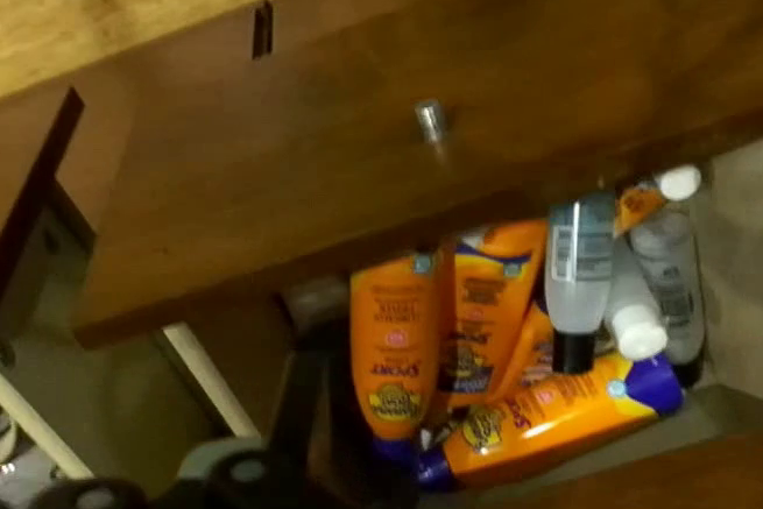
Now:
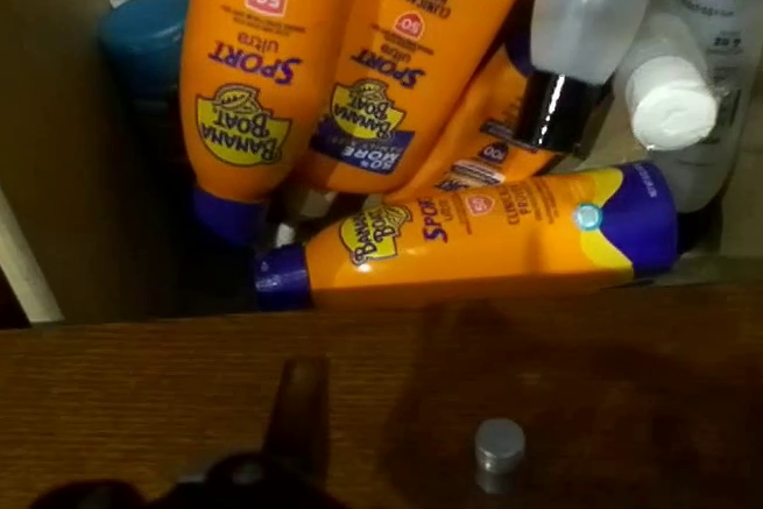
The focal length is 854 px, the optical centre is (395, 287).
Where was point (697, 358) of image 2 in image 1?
[671, 500]
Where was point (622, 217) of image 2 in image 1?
[639, 382]
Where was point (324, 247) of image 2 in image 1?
[455, 445]
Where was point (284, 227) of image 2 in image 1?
[425, 432]
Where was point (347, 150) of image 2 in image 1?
[455, 385]
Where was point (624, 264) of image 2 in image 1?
[649, 411]
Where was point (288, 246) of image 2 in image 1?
[431, 447]
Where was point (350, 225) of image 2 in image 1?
[467, 427]
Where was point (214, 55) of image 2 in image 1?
[374, 370]
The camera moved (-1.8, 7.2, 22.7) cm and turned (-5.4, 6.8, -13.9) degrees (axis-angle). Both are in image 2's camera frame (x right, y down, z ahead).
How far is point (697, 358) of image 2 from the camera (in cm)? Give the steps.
Match in image 1: (671, 500)
Lens distortion: small
Corrected for the turn = (671, 500) rotated by (5.4, -6.8, 13.9) degrees = (513, 457)
Shift in x = 513 - 697 = -184 px
Pixels from centre = 513 - 395 = 118 px
Depth = (focal length * move right - pixels from centre * move ahead) / shift = (854 * (-1.8) - 118 * 22.7) / (-184) = (-1537.2 - 2678.6) / (-184) = -4215.8 / (-184) = 22.9 cm
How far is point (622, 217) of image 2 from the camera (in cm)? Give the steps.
Match in image 1: (639, 382)
Lens distortion: small
Corrected for the turn = (639, 382) rotated by (5.4, -6.8, 13.9) degrees = (513, 342)
Shift in y = 342 - 217 = 125 px
Pixels from centre = 342 - 287 = 55 px
Depth = (focal length * move down - pixels from centre * move ahead) / shift = (854 * 7.2 - 55 * 22.7) / 125 = (6148.8 - 1248.5) / 125 = 4900.3 / 125 = 39.2 cm
